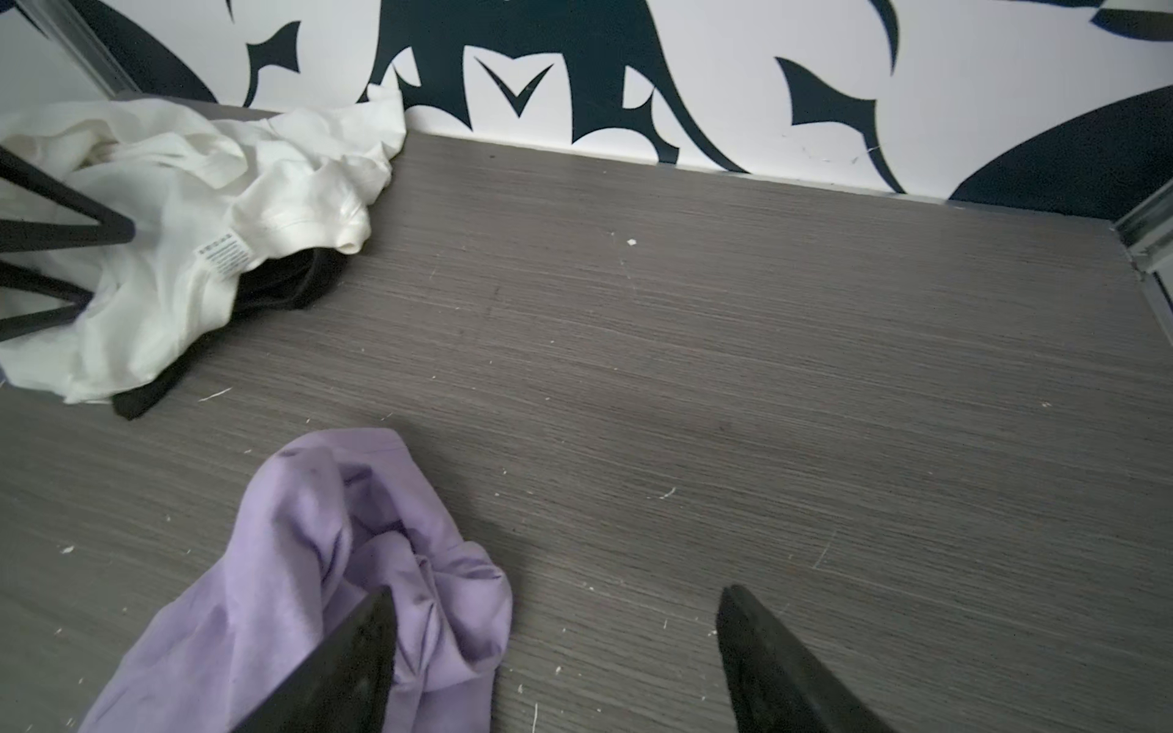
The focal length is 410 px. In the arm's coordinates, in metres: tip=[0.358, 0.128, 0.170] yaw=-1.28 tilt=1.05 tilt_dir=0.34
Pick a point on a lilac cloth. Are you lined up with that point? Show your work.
Lilac cloth: pixel (344, 520)
Going straight down, the gripper lands at: (580, 636)
Error right in the picture ~ -0.097 m
Error up in the picture ~ 0.037 m
Picture right, in the arm's axes = (cos(yaw), sin(yaw)) = (cos(-1.28), sin(-1.28)) = (0.287, -0.958)
Picture up, in the arm's axes = (-sin(yaw), cos(yaw)) = (0.958, 0.287)
Move = error right * picture right + error up * picture up = -0.097 * (0.287, -0.958) + 0.037 * (0.958, 0.287) = (0.008, 0.104) m
Goal = tip + move = (0.358, 0.128) + (0.008, 0.104) = (0.366, 0.232) m
Distance to move = sqrt(0.008**2 + 0.104**2) = 0.104 m
Lined up (within 0.02 m)? 0.104 >= 0.02, so no
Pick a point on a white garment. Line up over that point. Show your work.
White garment: pixel (263, 189)
Going straight down, the gripper lands at: (580, 636)
Error right in the picture ~ -0.238 m
Error up in the picture ~ 0.281 m
Picture right, in the arm's axes = (cos(yaw), sin(yaw)) = (cos(-1.28), sin(-1.28)) = (0.287, -0.958)
Picture up, in the arm's axes = (-sin(yaw), cos(yaw)) = (0.958, 0.287)
Move = error right * picture right + error up * picture up = -0.238 * (0.287, -0.958) + 0.281 * (0.958, 0.287) = (0.201, 0.309) m
Goal = tip + move = (0.358, 0.128) + (0.201, 0.309) = (0.559, 0.437) m
Distance to move = sqrt(0.201**2 + 0.309**2) = 0.369 m
Lined up before the move (within 0.02 m)? 0.369 >= 0.02, so no
